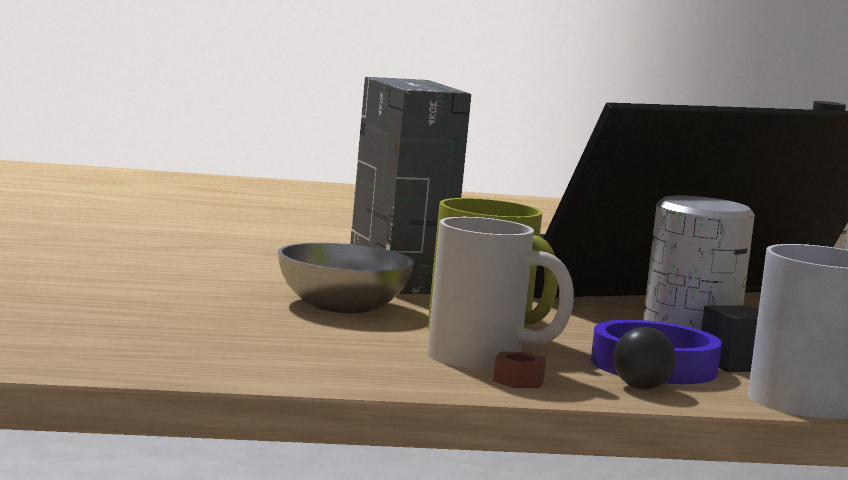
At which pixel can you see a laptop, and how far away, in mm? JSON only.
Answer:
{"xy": [700, 161], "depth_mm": 1540}

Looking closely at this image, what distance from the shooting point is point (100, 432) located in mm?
1186

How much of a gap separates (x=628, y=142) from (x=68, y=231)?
1.675 feet

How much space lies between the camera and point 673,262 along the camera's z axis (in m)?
1.418

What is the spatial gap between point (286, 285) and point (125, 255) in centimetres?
15.3

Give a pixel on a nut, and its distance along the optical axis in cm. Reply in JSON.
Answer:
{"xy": [519, 369], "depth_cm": 127.4}

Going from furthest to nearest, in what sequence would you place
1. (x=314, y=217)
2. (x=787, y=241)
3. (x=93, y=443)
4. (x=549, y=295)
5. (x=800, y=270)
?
(x=93, y=443), (x=314, y=217), (x=787, y=241), (x=549, y=295), (x=800, y=270)

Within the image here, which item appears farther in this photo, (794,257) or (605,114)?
(605,114)

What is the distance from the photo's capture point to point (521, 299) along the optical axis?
1.325 m

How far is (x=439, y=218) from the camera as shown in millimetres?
1407

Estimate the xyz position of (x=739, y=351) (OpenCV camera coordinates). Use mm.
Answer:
(230, 81, 1378)

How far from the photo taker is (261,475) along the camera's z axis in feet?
10.857

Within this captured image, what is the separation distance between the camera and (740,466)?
3.642 m

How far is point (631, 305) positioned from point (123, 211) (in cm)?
50.9

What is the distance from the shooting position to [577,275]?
5.174ft

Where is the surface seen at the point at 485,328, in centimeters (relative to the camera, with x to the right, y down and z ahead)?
(4.3, 6.1, 131.2)

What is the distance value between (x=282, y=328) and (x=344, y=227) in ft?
1.446

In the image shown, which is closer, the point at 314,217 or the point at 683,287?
the point at 683,287

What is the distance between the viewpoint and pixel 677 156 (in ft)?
5.003
